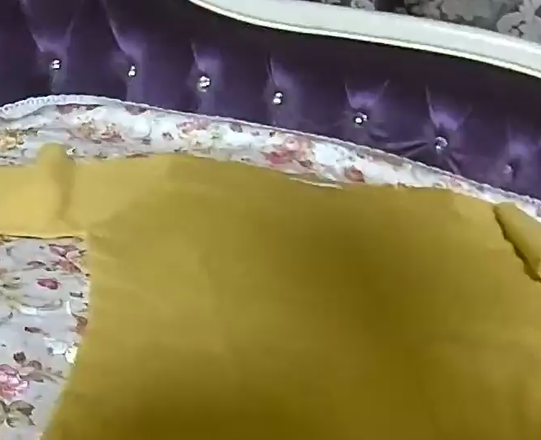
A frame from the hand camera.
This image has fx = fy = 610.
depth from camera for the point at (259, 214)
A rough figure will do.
0.52 meters

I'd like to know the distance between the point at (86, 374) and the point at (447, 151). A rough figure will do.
0.53 meters

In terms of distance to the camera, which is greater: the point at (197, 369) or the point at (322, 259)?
the point at (322, 259)

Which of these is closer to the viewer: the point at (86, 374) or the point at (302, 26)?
the point at (86, 374)

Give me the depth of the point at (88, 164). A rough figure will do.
0.57 meters

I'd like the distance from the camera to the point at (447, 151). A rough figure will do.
0.69 meters

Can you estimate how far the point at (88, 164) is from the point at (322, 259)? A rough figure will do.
0.25 meters

